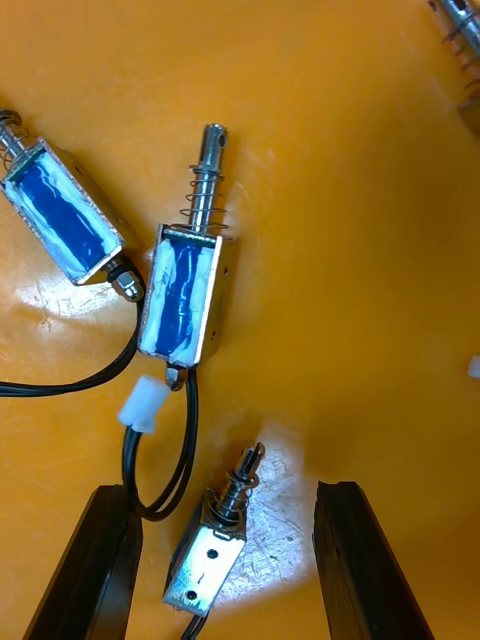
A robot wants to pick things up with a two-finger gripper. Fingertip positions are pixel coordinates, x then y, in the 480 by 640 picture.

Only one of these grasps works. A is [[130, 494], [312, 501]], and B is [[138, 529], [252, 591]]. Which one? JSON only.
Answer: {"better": "B", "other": "blocked"}

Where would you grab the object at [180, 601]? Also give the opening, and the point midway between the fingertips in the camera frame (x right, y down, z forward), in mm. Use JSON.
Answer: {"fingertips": [[124, 556], [288, 554]], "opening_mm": 50, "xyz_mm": [-7, 74, 118]}

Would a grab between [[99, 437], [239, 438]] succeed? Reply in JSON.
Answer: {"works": true}

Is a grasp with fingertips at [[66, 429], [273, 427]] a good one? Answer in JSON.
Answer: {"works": true}

